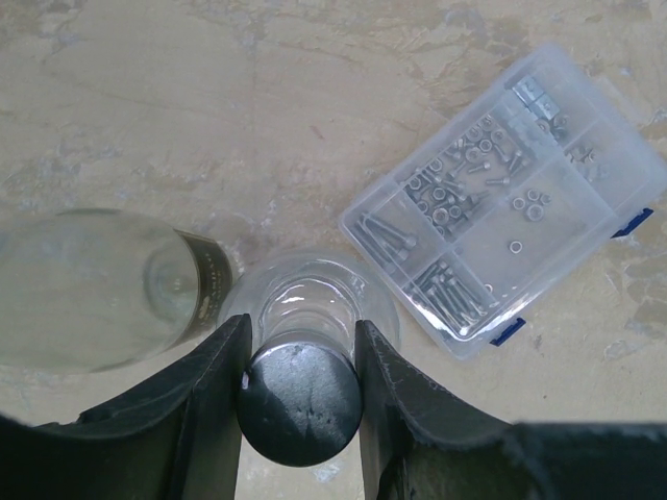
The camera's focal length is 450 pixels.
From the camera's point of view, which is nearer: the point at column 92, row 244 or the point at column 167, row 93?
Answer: Pretty sure it's the point at column 92, row 244.
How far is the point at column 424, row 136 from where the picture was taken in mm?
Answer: It's 361 mm away.
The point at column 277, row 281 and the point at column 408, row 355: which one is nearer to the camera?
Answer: That's the point at column 277, row 281.
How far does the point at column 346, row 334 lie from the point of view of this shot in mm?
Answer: Looks like 155 mm.
